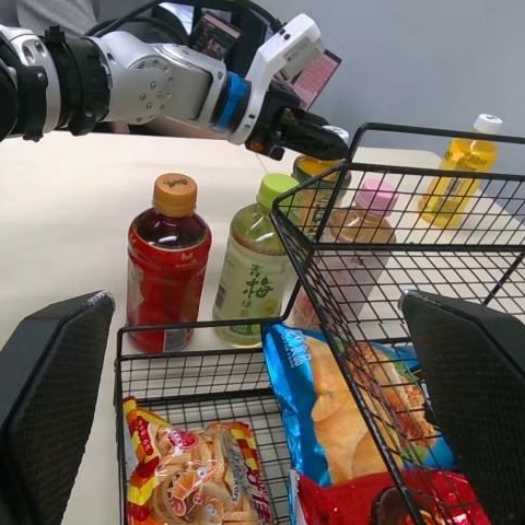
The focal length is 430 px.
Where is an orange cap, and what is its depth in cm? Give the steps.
Position in the image: (175, 188)
Opposite edges: (153, 194), (196, 194)
Size in pixels = 196 - 153 = 43 px
Physical size ~ 2.8 cm
Depth = focal length * physical size / size in pixels = 430 * 2.8 / 43 = 28.0 cm
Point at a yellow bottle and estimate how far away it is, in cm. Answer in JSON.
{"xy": [469, 153], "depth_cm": 54.8}
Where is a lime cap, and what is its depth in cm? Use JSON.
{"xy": [270, 183], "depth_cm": 30.8}
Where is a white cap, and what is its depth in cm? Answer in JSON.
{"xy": [486, 123], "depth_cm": 54.0}
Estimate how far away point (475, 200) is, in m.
0.641
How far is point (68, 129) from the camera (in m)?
0.309
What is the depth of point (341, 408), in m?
0.253
